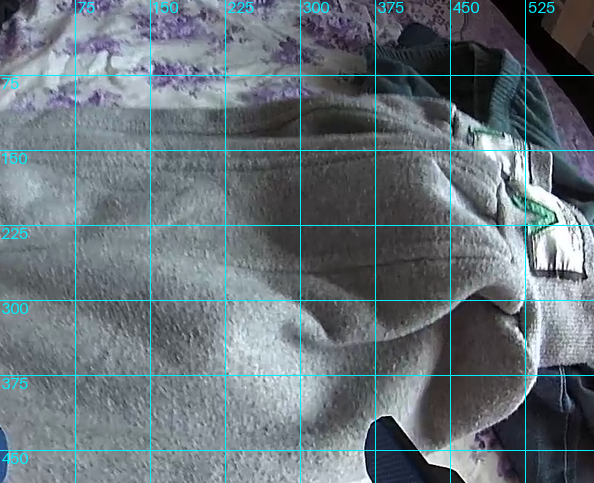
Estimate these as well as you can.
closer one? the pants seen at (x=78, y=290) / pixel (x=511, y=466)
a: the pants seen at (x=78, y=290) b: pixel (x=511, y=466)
a
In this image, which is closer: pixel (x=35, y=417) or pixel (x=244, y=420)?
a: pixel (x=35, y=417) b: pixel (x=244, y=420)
a
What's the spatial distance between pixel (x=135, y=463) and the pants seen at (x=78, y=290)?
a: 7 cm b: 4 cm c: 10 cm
a
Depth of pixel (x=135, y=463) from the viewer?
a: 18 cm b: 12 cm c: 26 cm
b
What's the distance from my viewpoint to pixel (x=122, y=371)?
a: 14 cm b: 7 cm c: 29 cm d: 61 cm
a
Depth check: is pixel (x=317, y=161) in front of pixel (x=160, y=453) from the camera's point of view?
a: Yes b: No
b
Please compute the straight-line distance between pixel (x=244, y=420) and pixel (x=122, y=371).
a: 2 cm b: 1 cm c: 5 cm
c
